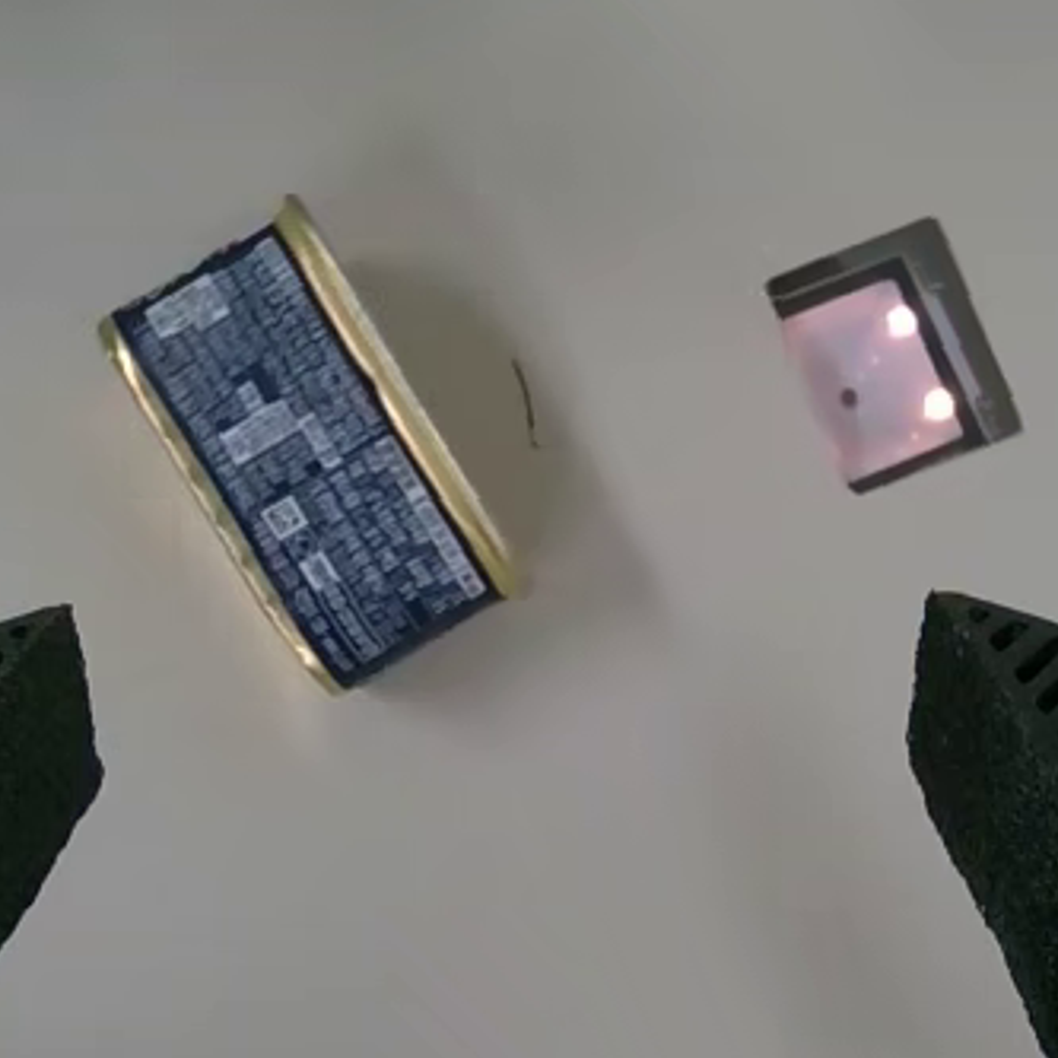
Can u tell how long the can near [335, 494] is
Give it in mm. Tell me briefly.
93 mm, roughly.

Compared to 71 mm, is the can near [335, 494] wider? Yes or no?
No.

